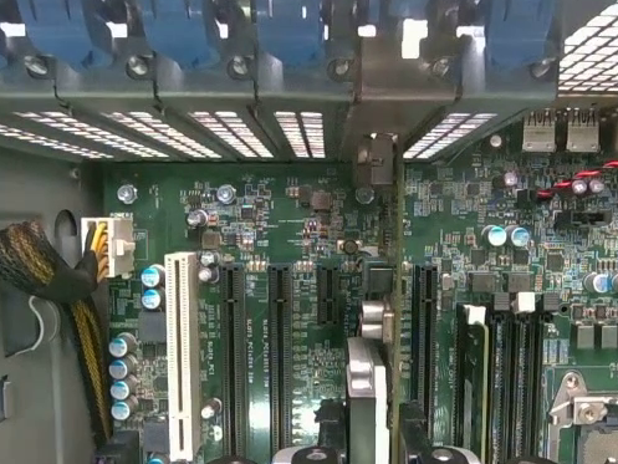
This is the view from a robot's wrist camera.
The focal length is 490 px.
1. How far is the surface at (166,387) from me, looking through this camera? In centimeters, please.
21.3 cm
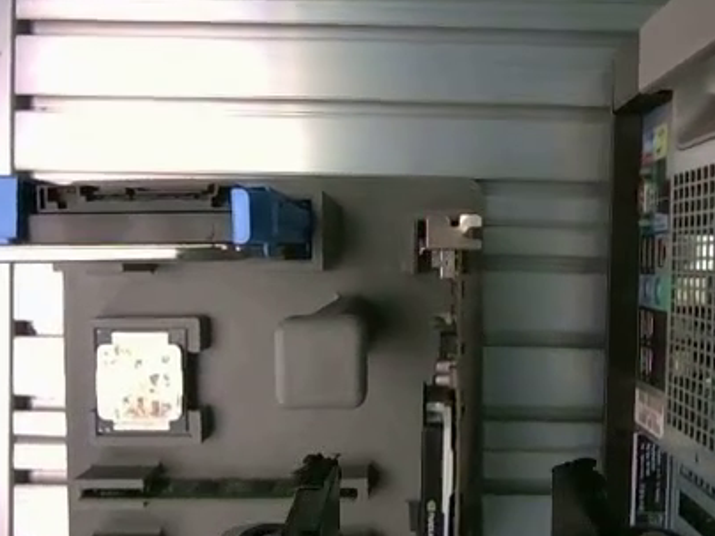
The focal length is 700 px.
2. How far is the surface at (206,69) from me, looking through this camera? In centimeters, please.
37.2 cm
